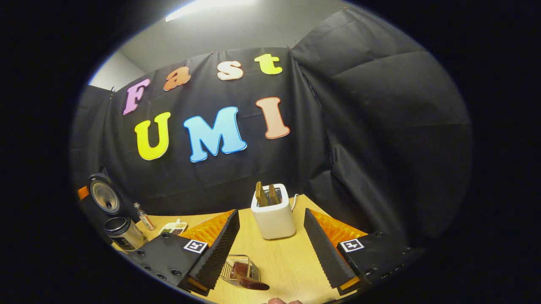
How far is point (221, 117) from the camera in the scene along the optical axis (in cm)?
71.8

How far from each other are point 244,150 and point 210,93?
478 millimetres

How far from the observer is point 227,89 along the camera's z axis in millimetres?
741

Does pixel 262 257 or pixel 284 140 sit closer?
pixel 262 257

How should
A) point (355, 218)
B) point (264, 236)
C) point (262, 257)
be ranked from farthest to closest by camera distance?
point (355, 218) > point (264, 236) > point (262, 257)

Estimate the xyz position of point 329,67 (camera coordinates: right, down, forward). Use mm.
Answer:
(336, -578, 581)

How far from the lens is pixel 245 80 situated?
2.554 feet

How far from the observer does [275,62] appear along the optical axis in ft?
2.797

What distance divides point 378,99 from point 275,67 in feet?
2.623

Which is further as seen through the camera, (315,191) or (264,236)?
(315,191)

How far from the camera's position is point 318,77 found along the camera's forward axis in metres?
0.718

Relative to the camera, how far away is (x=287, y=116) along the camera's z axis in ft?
2.707

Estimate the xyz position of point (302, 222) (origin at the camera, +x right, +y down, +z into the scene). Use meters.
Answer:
(0.114, 0.287, 0.440)

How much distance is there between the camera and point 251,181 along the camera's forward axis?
75.0 centimetres

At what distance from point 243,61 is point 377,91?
3.065ft

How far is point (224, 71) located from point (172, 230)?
115.6cm

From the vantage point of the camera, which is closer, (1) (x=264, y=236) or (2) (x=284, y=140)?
(1) (x=264, y=236)

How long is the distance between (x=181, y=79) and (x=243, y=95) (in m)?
0.497

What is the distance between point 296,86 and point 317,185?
0.786m

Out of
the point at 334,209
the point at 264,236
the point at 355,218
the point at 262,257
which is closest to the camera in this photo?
the point at 262,257

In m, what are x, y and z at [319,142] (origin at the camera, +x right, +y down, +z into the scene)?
(0.292, -0.088, 0.797)

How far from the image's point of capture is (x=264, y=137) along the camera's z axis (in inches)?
30.78

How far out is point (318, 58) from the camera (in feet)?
2.056
